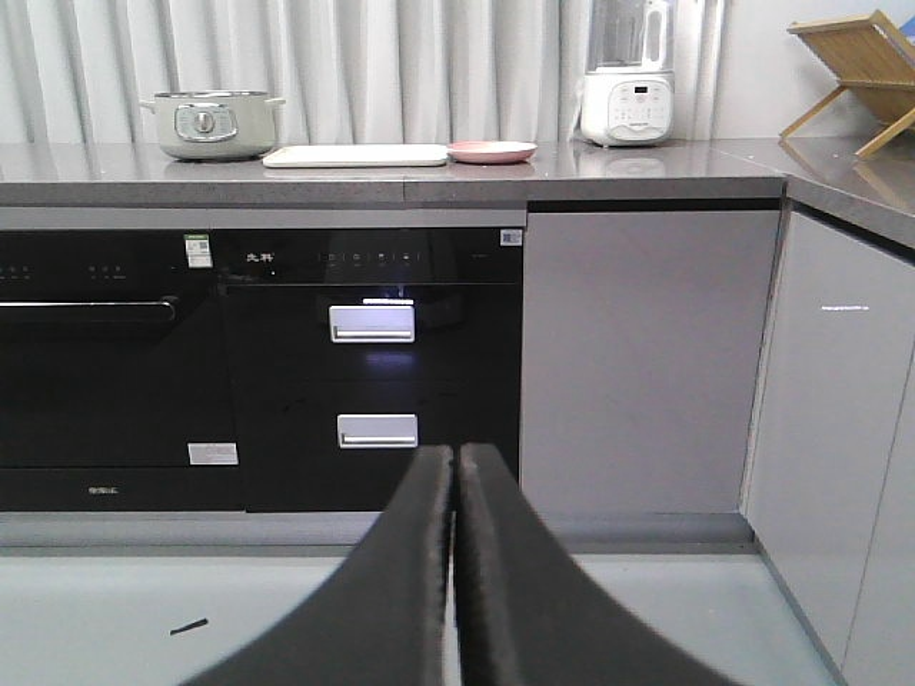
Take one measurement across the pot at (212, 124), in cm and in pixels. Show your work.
Physical size ≈ 13.2 cm
Edge pixels: (212, 92), (212, 157)
Apparent size = 157 - 92 = 65 px
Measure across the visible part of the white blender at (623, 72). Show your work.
Physical size ≈ 19.1 cm
Edge pixels: (588, 72), (673, 73)
Apparent size = √((673 - 588)² + (73 - 72)²) = 85 px
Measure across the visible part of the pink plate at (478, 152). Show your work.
Physical size ≈ 17.4 cm
Edge pixels: (448, 152), (532, 152)
Apparent size = 532 - 448 = 84 px
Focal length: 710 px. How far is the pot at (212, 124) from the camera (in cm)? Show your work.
Depth = focal length · physical size / apparent size = 710 · 13.2 / 65 = 144.2 cm
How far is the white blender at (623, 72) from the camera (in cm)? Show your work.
Depth = focal length · physical size / apparent size = 710 · 19.1 / 85 = 159.5 cm
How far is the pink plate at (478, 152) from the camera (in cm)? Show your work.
Depth = focal length · physical size / apparent size = 710 · 17.4 / 84 = 147.1 cm
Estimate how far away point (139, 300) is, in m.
1.374
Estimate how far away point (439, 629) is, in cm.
6.8
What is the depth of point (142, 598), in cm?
146.1
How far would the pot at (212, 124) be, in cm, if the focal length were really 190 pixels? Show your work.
Depth = focal length · physical size / apparent size = 190 · 13.2 / 65 = 38.6 cm
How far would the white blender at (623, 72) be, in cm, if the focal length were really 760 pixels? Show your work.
Depth = focal length · physical size / apparent size = 760 · 19.1 / 85 = 170.8 cm
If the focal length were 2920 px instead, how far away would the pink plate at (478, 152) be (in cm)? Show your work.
Depth = focal length · physical size / apparent size = 2920 · 17.4 / 84 = 604.9 cm
